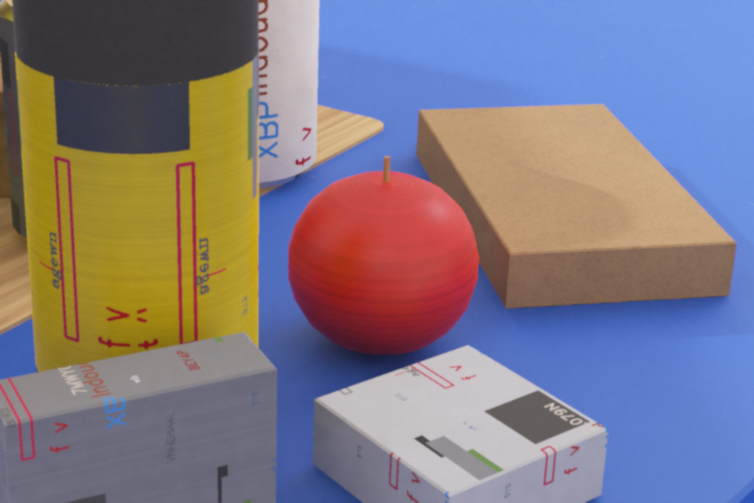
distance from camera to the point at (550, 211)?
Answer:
0.694 m
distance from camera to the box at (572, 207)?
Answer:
0.699 m
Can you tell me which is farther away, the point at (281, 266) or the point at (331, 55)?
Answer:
The point at (331, 55)
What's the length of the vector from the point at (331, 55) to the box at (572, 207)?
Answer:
0.321 m
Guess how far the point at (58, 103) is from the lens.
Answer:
0.462 m
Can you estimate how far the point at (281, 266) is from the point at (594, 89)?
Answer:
0.315 m
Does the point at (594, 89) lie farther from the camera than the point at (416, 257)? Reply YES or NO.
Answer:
YES
